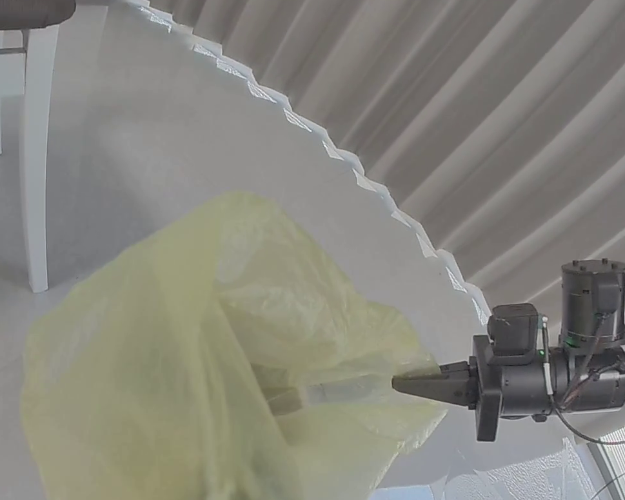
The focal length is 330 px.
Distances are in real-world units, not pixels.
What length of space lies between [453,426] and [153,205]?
3.079 ft

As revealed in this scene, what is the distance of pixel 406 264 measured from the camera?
1.186m

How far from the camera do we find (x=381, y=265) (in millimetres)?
1078

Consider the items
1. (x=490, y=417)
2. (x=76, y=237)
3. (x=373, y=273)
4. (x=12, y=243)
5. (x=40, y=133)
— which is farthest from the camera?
(x=373, y=273)

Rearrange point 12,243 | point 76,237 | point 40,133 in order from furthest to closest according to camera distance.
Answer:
point 76,237, point 12,243, point 40,133

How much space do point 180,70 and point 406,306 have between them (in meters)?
1.188

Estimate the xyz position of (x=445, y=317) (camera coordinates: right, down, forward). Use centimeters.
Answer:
(46.1, 21.9, 113.6)

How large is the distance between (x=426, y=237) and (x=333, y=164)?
0.485m

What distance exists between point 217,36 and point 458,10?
3.464 feet

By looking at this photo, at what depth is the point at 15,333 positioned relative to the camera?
0.355 metres

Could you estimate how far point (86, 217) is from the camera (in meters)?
0.552

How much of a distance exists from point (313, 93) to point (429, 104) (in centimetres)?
45.7

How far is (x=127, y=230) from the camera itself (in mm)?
592

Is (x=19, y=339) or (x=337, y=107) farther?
(x=337, y=107)

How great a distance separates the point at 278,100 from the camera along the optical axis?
1.444m

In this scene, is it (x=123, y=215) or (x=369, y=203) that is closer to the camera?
(x=123, y=215)

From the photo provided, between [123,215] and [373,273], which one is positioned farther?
[373,273]

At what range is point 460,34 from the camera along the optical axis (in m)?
1.058

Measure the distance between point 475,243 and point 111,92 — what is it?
55.30 inches

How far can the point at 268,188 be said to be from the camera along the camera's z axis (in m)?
0.973

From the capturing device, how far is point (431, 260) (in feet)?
4.376

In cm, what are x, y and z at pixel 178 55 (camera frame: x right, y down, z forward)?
(-53.4, -86.5, 126.8)

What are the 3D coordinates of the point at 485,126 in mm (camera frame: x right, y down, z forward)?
(614, -428, 1121)
